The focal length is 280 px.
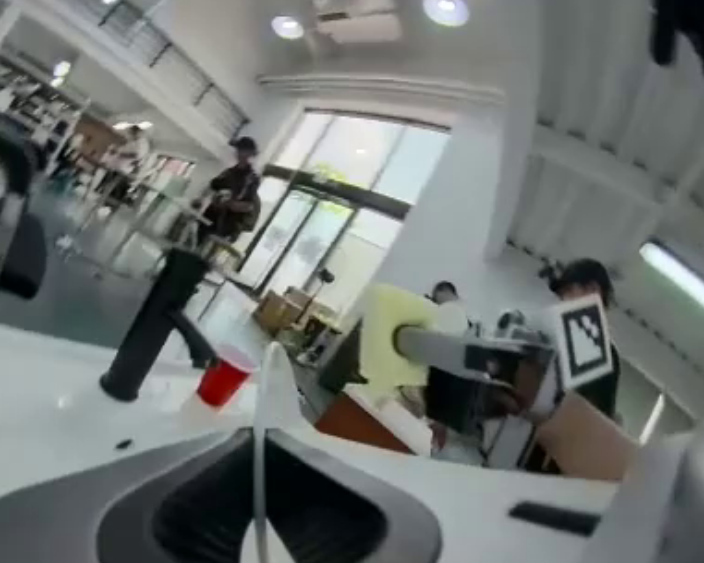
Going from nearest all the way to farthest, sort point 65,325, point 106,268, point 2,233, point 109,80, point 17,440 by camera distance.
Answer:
1. point 17,440
2. point 2,233
3. point 65,325
4. point 106,268
5. point 109,80

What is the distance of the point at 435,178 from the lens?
4.16 m

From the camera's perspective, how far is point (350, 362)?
306.5 cm

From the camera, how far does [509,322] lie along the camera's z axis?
270 millimetres

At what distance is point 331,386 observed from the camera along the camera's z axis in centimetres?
303.4

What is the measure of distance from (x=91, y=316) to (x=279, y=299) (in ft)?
9.06

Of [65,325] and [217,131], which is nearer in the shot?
[65,325]

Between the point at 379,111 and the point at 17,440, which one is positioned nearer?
the point at 17,440

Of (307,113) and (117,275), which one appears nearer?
(117,275)

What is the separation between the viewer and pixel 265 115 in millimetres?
5712

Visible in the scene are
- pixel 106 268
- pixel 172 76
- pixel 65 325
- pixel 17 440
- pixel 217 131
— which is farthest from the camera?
pixel 217 131

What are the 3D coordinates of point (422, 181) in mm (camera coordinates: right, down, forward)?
(1166, -1577, 4553)

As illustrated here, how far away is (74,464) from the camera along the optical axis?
0.390 ft

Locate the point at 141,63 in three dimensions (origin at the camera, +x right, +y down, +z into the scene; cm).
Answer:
(-328.2, -399.0, 322.5)

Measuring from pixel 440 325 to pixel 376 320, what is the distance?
0.06m

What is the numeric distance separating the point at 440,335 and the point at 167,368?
33.4cm

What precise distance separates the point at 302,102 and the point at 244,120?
142.9 centimetres

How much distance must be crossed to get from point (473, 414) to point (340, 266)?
4.34 m

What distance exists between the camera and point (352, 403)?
3.492 ft

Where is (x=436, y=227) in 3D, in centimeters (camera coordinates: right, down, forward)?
(117.3, -72.4, 395.6)

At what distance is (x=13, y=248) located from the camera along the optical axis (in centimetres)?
26.7

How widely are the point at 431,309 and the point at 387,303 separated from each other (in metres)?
0.04

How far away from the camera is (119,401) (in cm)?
19.8
